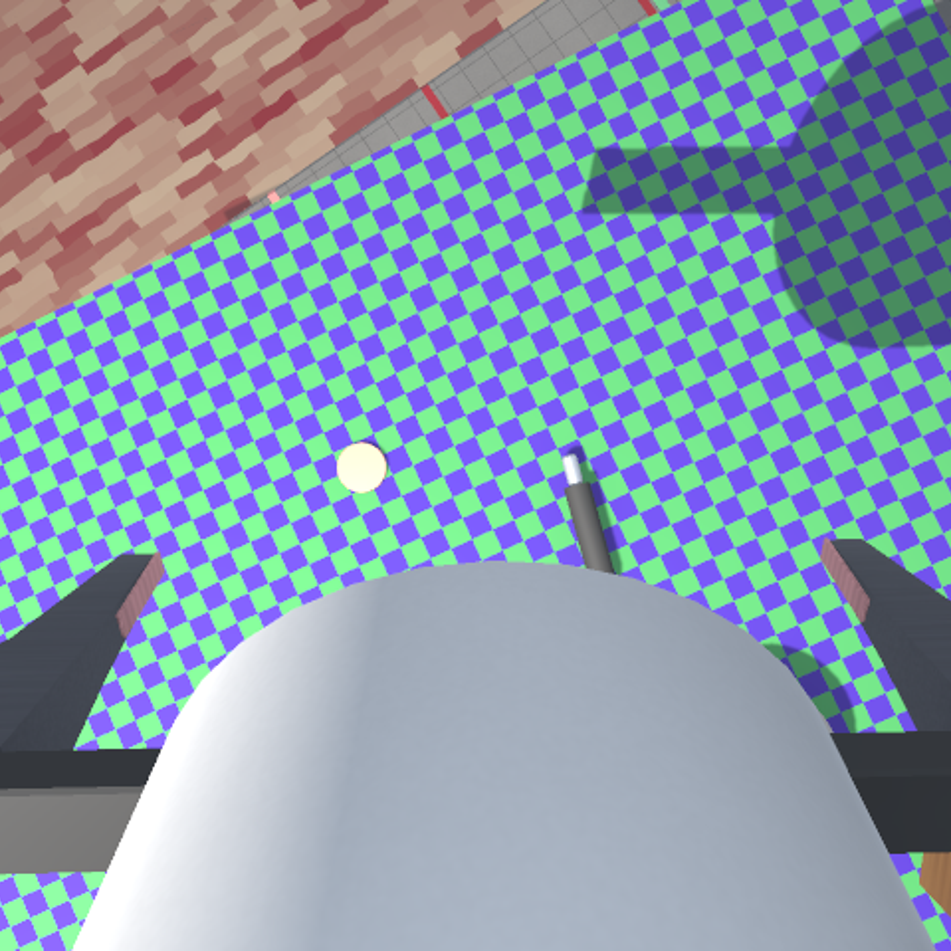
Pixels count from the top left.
State the lateral offset of the plug seen at (585, 518) with respect to the gripper tips. That's 3 centimeters right.
What offset, measured in the gripper's frame, separates the fingertips from the surface at (886, 16)? That's 14 centimeters right, 8 centimeters up and 23 centimeters forward.
Should you shift left or right to be lined up with the coin seen at (361, 468)? The answer is left.
